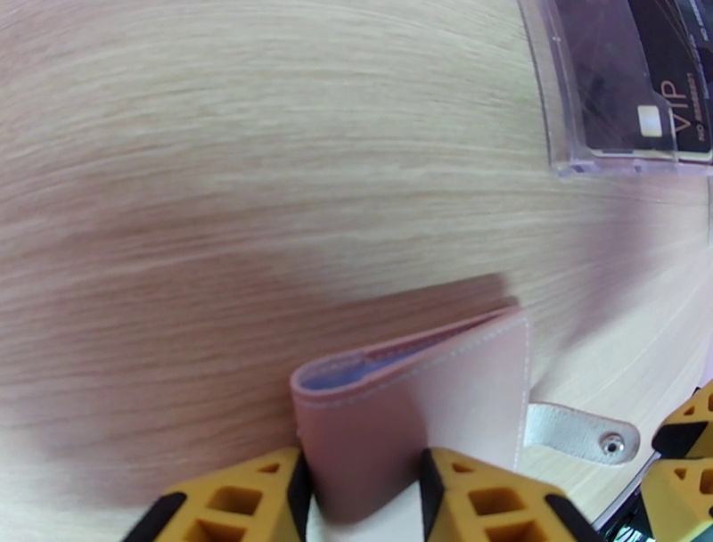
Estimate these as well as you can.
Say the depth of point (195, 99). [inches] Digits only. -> 2.6
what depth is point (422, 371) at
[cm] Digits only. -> 8.4
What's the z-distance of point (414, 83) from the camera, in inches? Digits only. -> 3.4
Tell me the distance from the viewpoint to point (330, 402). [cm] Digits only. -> 7.5
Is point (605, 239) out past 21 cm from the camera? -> No.
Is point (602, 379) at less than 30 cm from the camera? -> Yes.
